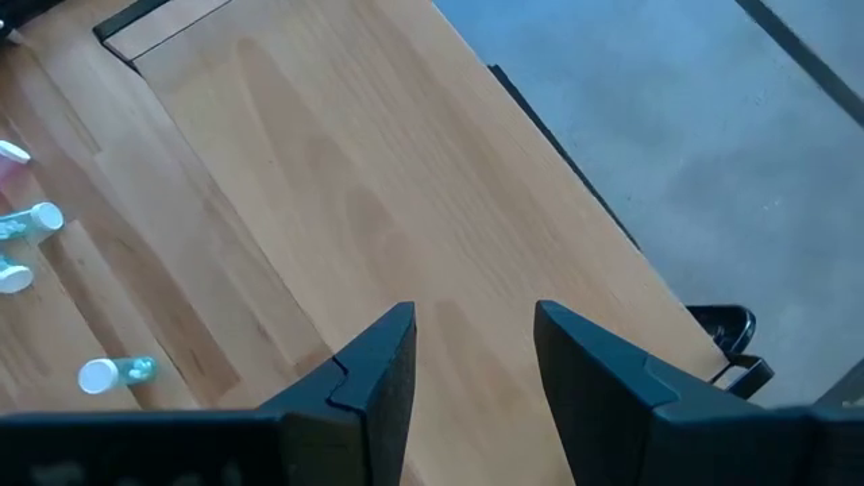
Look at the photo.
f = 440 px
horizontal and vertical TCP correction for the white cap located at 100,373:
Left 28.5 centimetres / down 16.5 centimetres
fingertips to the white cap located at 100,373 along approach axis:
19.4 centimetres
